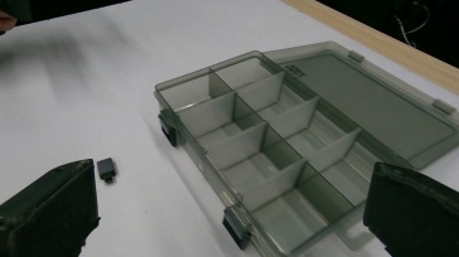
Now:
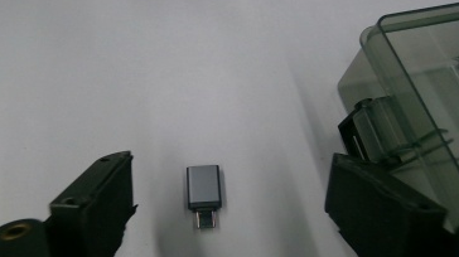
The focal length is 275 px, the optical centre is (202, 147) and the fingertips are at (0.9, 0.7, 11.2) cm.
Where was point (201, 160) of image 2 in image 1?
[103, 158]
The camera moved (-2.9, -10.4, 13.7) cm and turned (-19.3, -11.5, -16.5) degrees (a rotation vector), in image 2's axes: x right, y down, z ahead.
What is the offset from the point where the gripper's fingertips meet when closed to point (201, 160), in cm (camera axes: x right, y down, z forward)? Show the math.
Same point in image 1: (103, 158)
Lens distortion: small
With the camera's turn undone = (103, 158) rotated by (19.3, 11.5, 16.5) degrees = (172, 44)
Shift in y = 44 - 160 = -116 px
Pixels from centre = 44 - 147 = -103 px
Depth = (focal length · move down - pixels from centre · move ahead) / shift = (275 · (-10.4) - (-103) · 13.7) / (-116) = (-2860 - (-1411.1)) / (-116) = -1448.9 / (-116) = 12.5 cm
Right of the camera = (x - centre x) · depth / focal length = (201 - 202) · 12.5 / 275 = 0.0 cm
Down from the camera = (y - centre y) · depth / focal length = (160 - 147) · 12.5 / 275 = 0.6 cm
Offset = (right, down, depth) - fingertips = (0.0, 0.6, 12.5) - (0.9, 0.7, 11.2) = (-0.9, -0.1, 1.3) cm
Would closing now pinch that exact spot? maybe
